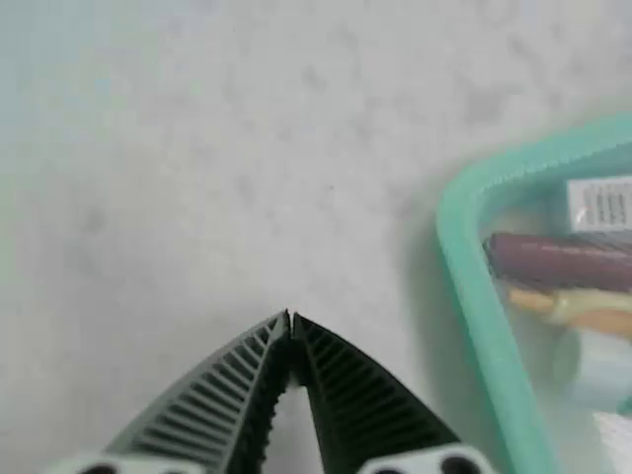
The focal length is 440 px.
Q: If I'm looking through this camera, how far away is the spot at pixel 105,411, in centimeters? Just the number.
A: 14.8
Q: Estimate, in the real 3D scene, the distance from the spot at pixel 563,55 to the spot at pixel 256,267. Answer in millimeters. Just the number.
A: 121
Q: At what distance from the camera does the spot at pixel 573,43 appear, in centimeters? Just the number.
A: 14.4
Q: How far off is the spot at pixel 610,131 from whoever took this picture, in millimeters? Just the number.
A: 117
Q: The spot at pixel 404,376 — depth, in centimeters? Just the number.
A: 13.0
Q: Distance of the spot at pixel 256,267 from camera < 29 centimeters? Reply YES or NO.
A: YES
